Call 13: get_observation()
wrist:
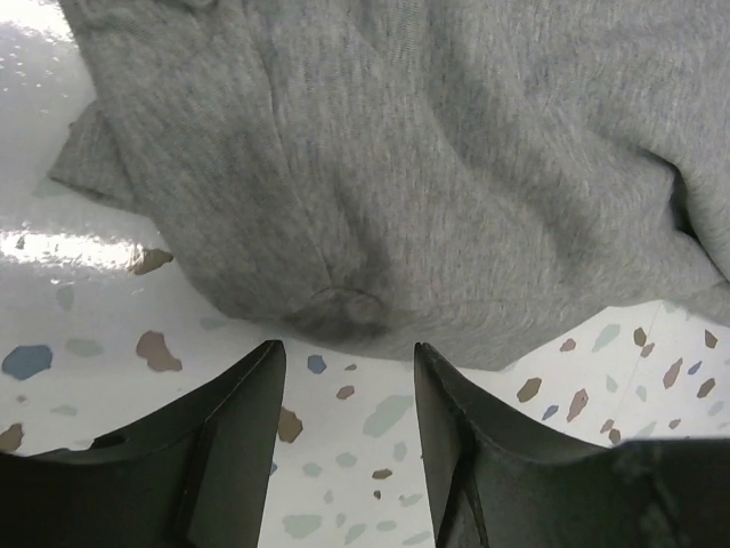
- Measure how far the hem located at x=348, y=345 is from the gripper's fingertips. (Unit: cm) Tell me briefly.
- approx 3.3 cm
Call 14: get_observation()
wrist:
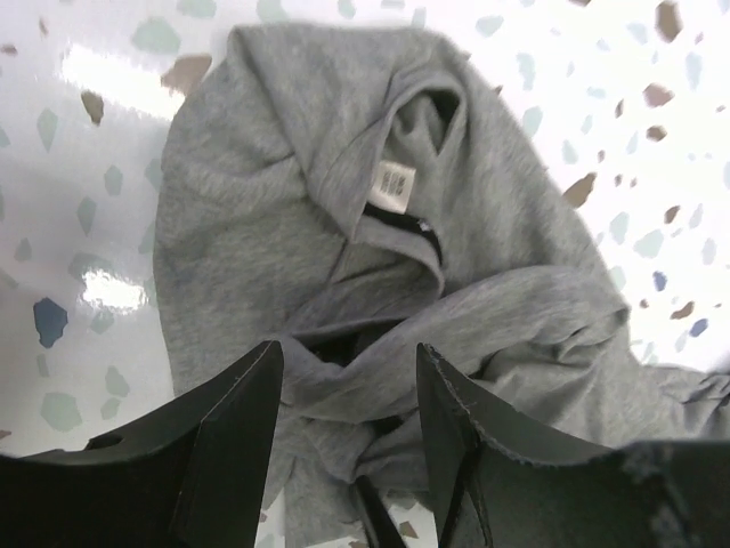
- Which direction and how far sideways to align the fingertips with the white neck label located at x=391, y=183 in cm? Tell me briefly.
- From here, 1.7 cm right.
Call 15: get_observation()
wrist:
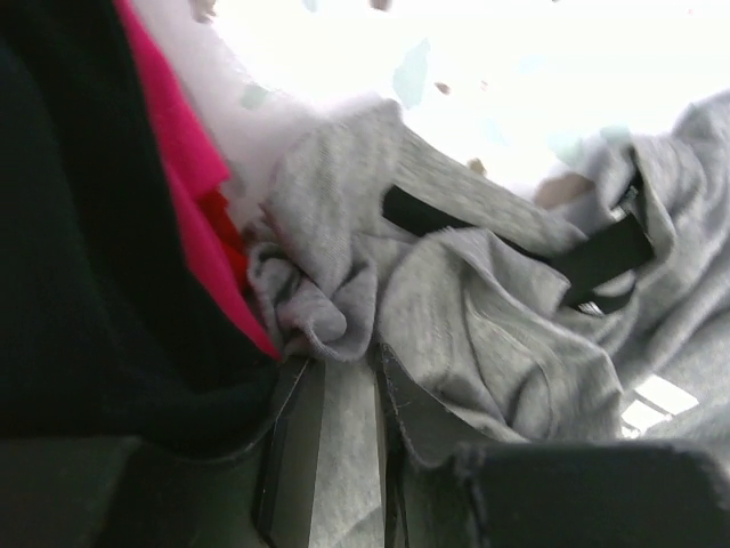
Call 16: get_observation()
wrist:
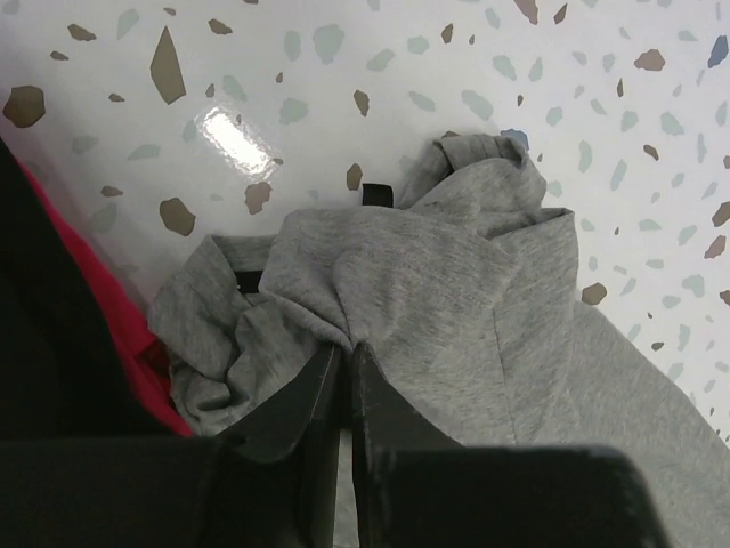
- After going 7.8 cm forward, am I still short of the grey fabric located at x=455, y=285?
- no
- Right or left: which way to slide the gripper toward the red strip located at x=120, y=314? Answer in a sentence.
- It's left for the red strip located at x=120, y=314.
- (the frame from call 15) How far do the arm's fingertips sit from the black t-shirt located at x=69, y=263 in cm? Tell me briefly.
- Looks like 8.3 cm.
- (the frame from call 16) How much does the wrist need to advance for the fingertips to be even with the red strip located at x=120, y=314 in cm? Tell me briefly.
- Around 3.1 cm to go.
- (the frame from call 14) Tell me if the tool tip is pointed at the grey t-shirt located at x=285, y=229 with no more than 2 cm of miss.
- no
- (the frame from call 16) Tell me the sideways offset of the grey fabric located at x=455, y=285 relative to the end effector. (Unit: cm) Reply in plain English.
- 4.3 cm right to line up with the grey fabric located at x=455, y=285.
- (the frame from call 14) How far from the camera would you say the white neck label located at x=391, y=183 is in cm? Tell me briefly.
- 20.0 cm, roughly.
